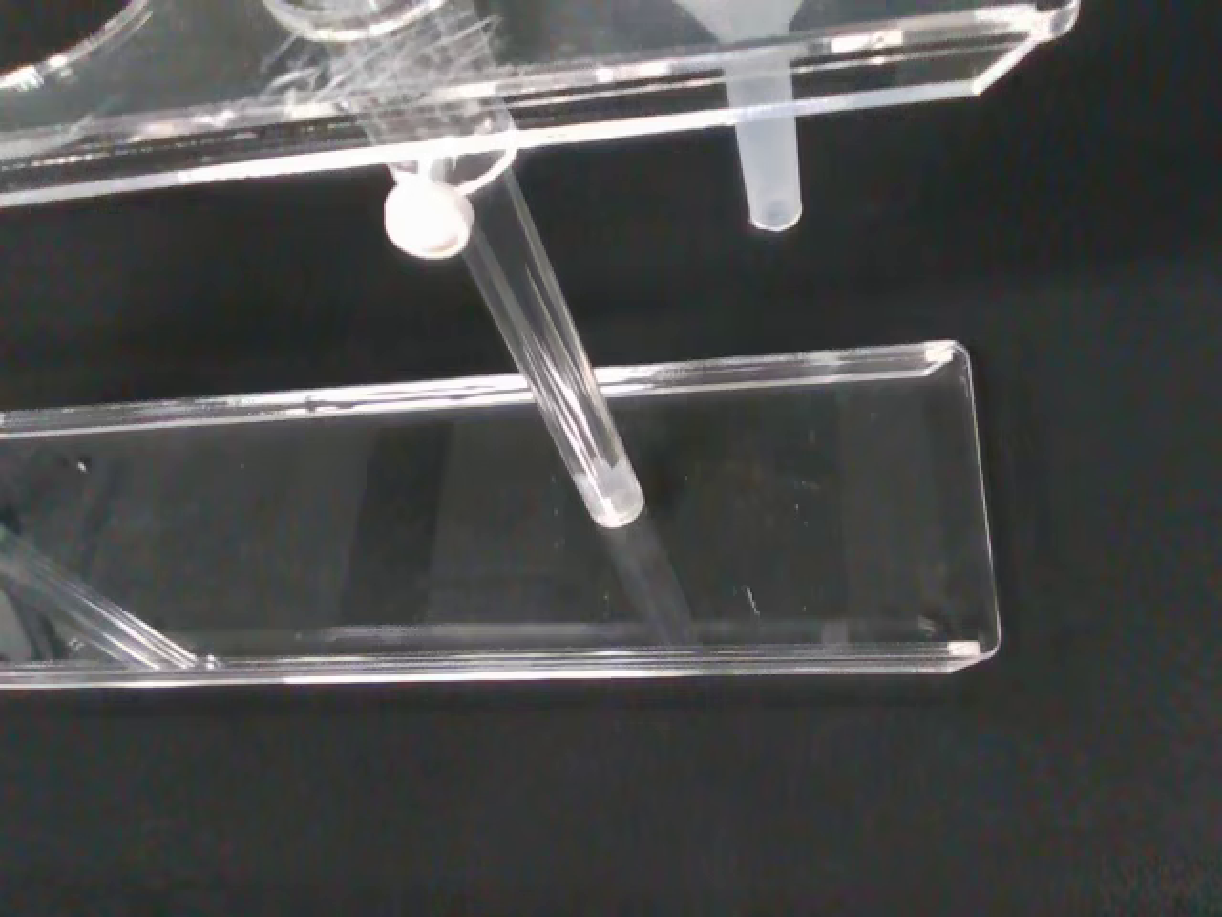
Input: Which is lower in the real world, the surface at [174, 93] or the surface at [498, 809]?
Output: surface at [498, 809]
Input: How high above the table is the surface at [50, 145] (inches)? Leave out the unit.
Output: 7.2
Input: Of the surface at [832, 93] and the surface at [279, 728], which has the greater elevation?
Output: surface at [832, 93]
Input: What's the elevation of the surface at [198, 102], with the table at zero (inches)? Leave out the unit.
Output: 7.2
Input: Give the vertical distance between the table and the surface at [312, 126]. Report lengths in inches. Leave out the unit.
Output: 7.1
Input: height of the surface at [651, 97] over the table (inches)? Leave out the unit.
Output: 7.1
